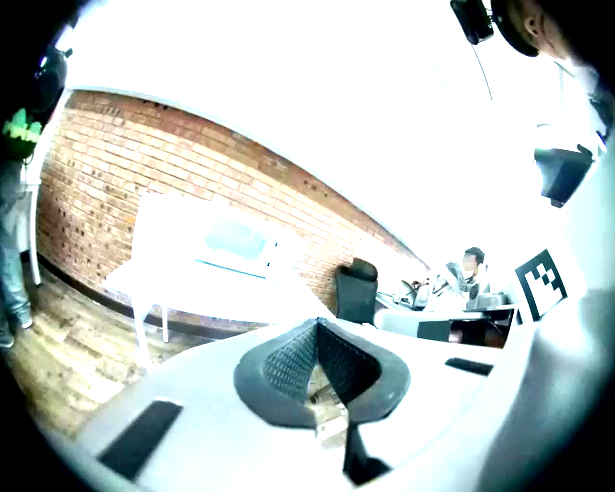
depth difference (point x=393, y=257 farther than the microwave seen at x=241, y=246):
0.9 m
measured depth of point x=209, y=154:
0.7 m
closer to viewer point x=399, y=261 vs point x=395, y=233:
Point x=395, y=233
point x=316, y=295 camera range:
1.3 m
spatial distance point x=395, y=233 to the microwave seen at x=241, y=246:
1.4 m
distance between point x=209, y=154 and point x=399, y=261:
2.2 m
